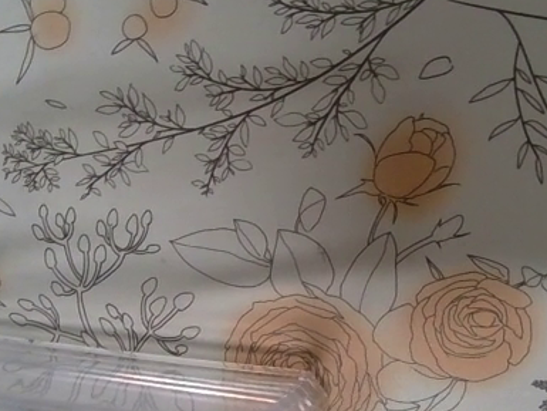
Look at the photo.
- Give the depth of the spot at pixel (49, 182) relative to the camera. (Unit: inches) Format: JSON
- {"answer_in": 5.6}
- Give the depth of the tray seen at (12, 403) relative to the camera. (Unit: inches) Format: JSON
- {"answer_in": 5.6}
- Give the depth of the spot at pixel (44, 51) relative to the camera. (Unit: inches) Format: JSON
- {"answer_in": 5.4}
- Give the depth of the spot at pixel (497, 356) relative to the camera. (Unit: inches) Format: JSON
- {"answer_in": 4.9}
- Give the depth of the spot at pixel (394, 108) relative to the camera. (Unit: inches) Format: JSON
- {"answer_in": 4.8}
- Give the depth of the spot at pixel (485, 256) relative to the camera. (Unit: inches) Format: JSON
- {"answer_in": 4.8}
